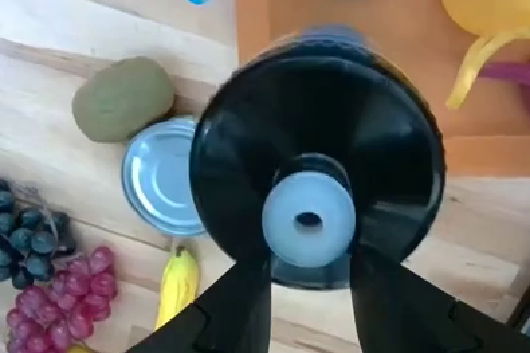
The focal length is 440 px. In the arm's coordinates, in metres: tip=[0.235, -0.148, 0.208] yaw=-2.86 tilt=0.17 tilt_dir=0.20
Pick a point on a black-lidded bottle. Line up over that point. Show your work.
Black-lidded bottle: at (315, 177)
Going straight down, the gripper lands at: (346, 119)
Offset right in the picture ≈ -0.002 m
Offset up in the picture ≈ 0.027 m (measured in the arm's xy plane; from this camera angle, the point appears below the landing spot)
Picture right, in the arm's axes = (cos(yaw), sin(yaw)) = (cos(-2.86), sin(-2.86)) = (-0.961, -0.278)
Picture up, in the arm's axes = (-sin(yaw), cos(yaw)) = (0.278, -0.961)
Move = offset right × picture right + offset up × picture up = -0.002 × (-0.961, -0.278) + 0.027 × (0.278, -0.961) = (0.009, -0.025) m
Goal = tip + move = (0.235, -0.148) + (0.009, -0.025) = (0.244, -0.173) m
Distance to move = √(0.009² + (-0.025)²) = 0.027 m
Lined up to begin with (within 0.02 m)? 0.027 ≥ 0.02, so no
